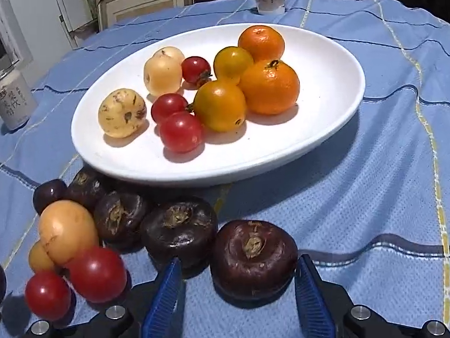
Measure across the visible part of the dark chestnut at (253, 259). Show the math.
True span ≈ 4.0 cm
Edges: (245, 300), (261, 220)
Span in pixels = √((261 - 245)² + (300 - 220)²) = 82 px
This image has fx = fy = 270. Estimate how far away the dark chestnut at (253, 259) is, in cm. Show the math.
Distance from the camera = focal length × true span / span in pixels = 270 × 4.0 / 82 = 13.2 cm
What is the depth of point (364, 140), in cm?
18.2
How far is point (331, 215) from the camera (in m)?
0.147
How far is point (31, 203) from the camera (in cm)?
19.4
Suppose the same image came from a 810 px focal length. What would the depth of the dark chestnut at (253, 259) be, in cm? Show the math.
Distance from the camera = focal length × true span / span in pixels = 810 × 4.0 / 82 = 39.5 cm
